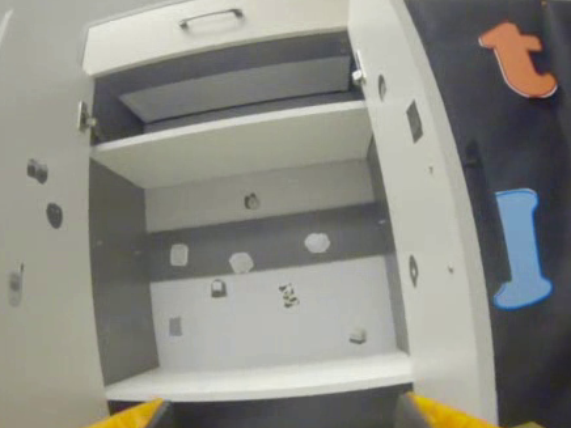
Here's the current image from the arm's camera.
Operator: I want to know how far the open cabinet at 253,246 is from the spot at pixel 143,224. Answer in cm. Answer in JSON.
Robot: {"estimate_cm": 25.4}
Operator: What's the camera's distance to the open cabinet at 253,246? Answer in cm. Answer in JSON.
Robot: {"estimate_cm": 86.0}
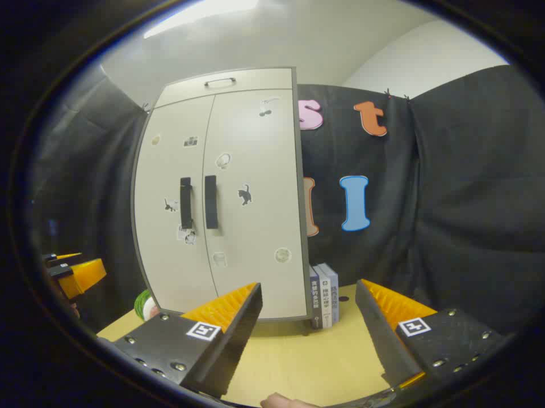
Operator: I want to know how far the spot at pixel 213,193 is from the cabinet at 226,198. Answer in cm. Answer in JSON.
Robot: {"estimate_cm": 4.4}
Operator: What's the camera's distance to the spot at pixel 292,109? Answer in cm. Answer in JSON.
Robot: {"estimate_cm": 46.7}
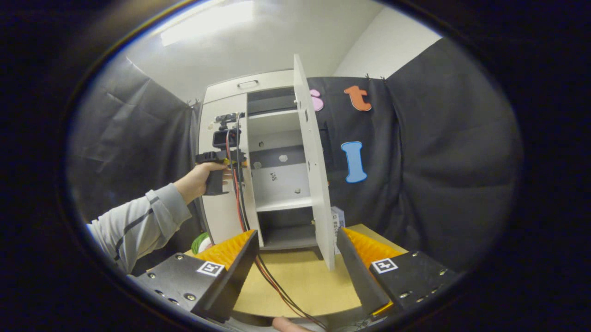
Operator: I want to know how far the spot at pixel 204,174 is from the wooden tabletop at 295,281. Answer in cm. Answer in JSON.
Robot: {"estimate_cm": 52.8}
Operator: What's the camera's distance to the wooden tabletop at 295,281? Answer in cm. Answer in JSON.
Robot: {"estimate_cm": 41.0}
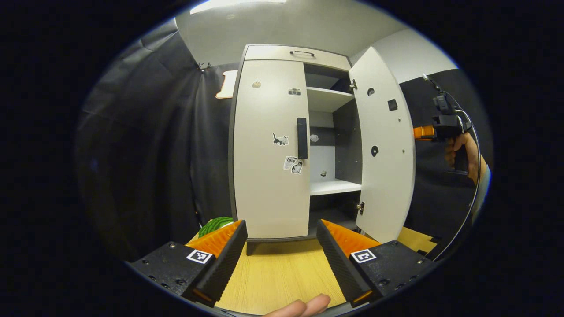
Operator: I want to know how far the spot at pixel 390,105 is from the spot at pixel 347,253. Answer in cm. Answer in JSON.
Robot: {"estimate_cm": 45.6}
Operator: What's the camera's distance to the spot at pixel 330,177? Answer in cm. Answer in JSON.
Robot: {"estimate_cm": 76.9}
